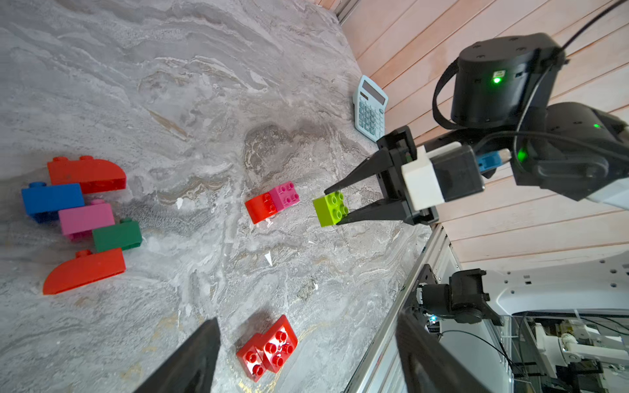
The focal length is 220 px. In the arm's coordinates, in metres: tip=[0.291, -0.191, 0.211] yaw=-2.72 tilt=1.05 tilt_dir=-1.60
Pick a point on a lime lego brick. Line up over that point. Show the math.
Lime lego brick: pixel (330, 209)
Going straight down, the gripper lands at: (198, 315)
Offset right in the picture: about 0.093 m
Offset up in the picture: about 0.100 m
Picture right, in the arm's axes = (cos(yaw), sin(yaw)) = (cos(-2.72), sin(-2.72)) = (-0.912, -0.409)
Picture up, in the arm's axes = (-sin(yaw), cos(yaw)) = (0.409, -0.912)
Move = offset right * picture right + offset up * picture up = 0.093 * (-0.912, -0.409) + 0.100 * (0.409, -0.912) = (-0.044, -0.129) m
Goal = tip + move = (0.291, -0.191) + (-0.044, -0.129) = (0.247, -0.320) m
Distance to move = sqrt((-0.044)^2 + (-0.129)^2) = 0.136 m
Lined up before moving (within 0.02 m)? 0.136 >= 0.02, so no
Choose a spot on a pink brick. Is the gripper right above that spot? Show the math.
Pink brick: pixel (84, 218)
Going straight down, the gripper lands at: (198, 315)
Offset right in the picture: about -0.108 m
Offset up in the picture: about 0.069 m
Picture right, in the arm's axes = (cos(yaw), sin(yaw)) = (cos(-2.72), sin(-2.72)) = (-0.912, -0.409)
Picture up, in the arm's axes = (-sin(yaw), cos(yaw)) = (0.409, -0.912)
Move = offset right * picture right + offset up * picture up = -0.108 * (-0.912, -0.409) + 0.069 * (0.409, -0.912) = (0.127, -0.019) m
Goal = tip + move = (0.291, -0.191) + (0.127, -0.019) = (0.418, -0.210) m
Distance to move = sqrt(0.127^2 + (-0.019)^2) = 0.128 m
Lined up (within 0.02 m)? 0.128 >= 0.02, so no
